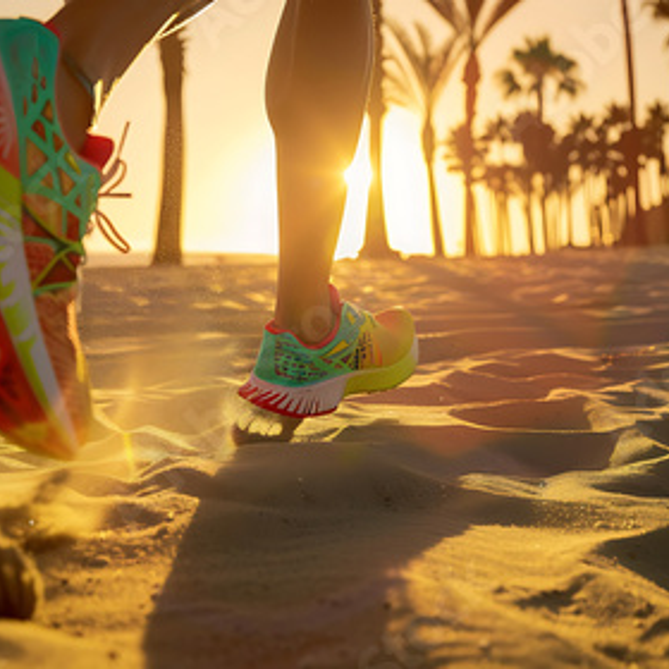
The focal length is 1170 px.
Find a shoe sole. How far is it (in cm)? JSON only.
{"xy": [330, 388], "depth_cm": 170.7}
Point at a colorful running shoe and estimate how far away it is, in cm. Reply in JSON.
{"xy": [333, 361], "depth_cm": 171.3}
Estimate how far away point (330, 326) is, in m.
1.721
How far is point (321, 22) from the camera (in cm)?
164.9
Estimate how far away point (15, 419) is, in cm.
129.8
